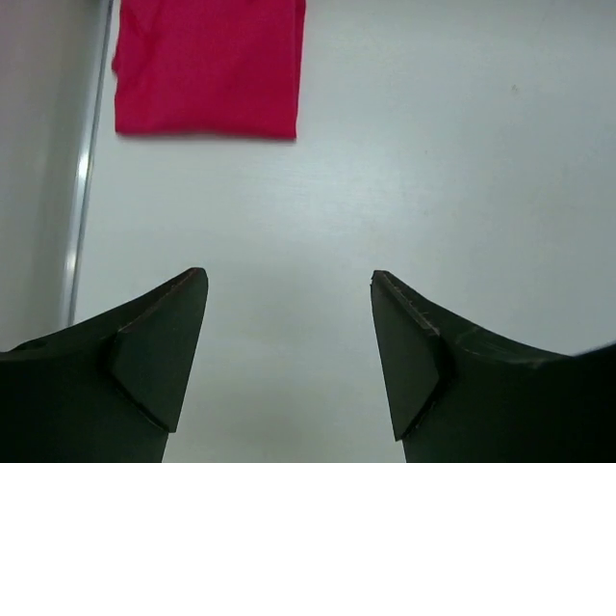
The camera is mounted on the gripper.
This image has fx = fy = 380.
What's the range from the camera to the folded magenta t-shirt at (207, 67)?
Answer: 0.45 metres.
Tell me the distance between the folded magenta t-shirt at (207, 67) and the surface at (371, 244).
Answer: Straight line: 0.29 metres.
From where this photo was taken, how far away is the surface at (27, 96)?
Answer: Looks like 0.40 metres.
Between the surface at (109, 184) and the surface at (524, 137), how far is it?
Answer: Just about 0.50 metres.
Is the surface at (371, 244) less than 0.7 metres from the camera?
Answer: Yes.
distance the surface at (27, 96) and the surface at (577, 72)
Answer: Straight line: 0.64 metres.
